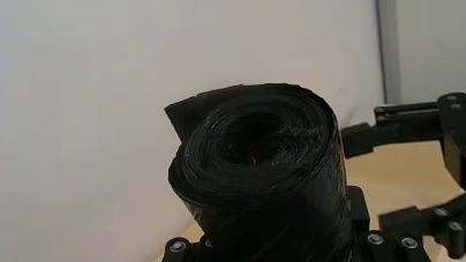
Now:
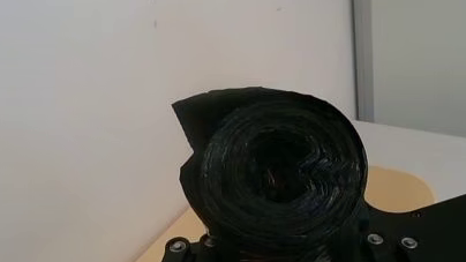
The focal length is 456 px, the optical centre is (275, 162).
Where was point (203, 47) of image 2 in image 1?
[239, 29]
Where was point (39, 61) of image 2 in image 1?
[98, 36]
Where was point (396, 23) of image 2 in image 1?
[419, 6]
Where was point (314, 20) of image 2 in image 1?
[339, 6]
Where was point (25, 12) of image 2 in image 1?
out of view
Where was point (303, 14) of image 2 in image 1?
[329, 0]
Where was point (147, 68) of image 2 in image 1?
[189, 47]
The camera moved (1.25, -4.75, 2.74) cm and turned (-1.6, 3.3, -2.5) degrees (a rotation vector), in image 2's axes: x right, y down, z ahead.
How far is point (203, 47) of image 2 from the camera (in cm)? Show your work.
In image 1: (239, 29)
Lens distortion: small
Corrected for the turn = (239, 29) rotated by (1.6, -3.3, 2.5) degrees = (218, 12)
Disparity in y = 12 - 47 = -35 px
Pixels from centre = 12 - 162 = -150 px
Depth = (focal length * move down - pixels from centre * move ahead) / disparity = (456 * (-4.75) - (-150) * 2.74) / (-35) = (-2166 - (-411)) / (-35) = -1755 / (-35) = 50.1 cm
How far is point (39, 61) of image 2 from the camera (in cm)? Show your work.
In image 1: (98, 36)
Lens distortion: small
Corrected for the turn = (98, 36) rotated by (1.6, -3.3, 2.5) degrees = (72, 10)
Disparity in y = 10 - 61 = -51 px
Pixels from centre = 10 - 162 = -152 px
Depth = (focal length * move down - pixels from centre * move ahead) / disparity = (456 * (-4.75) - (-152) * 2.74) / (-51) = (-2166 - (-416.48)) / (-51) = -1749.52 / (-51) = 34.3 cm
